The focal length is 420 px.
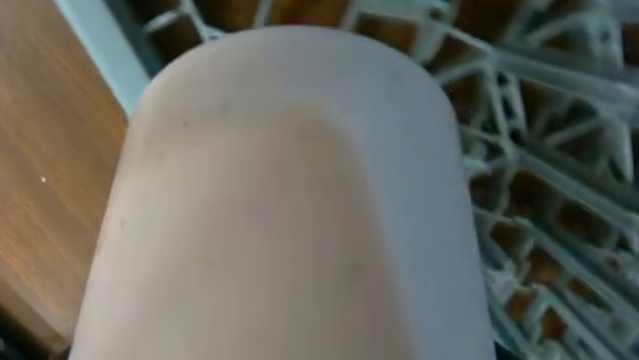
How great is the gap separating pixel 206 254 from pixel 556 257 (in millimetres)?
247

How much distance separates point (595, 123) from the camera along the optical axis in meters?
0.222

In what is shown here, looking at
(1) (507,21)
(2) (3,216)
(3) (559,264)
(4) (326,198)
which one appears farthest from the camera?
(3) (559,264)

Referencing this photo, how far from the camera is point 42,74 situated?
0.189 m

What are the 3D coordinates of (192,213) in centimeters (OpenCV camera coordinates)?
(-1.9, 0.5, 6.2)

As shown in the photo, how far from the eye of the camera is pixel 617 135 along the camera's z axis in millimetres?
226

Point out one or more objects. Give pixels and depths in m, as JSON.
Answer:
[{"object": "cup", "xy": [285, 232], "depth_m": 0.060}]

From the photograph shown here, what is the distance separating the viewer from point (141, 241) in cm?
6.4

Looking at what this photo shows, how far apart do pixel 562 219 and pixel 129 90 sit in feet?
0.779

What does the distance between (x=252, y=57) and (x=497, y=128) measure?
6.78 inches

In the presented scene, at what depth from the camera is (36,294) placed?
0.237 meters

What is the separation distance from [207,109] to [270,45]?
0.016 metres

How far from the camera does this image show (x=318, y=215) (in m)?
0.061

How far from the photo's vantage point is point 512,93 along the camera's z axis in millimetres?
205

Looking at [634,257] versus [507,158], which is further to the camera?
[634,257]

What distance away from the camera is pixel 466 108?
0.672 feet

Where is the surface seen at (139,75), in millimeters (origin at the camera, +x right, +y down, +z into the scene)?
(-79, -45, 177)

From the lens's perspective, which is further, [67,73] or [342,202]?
[67,73]
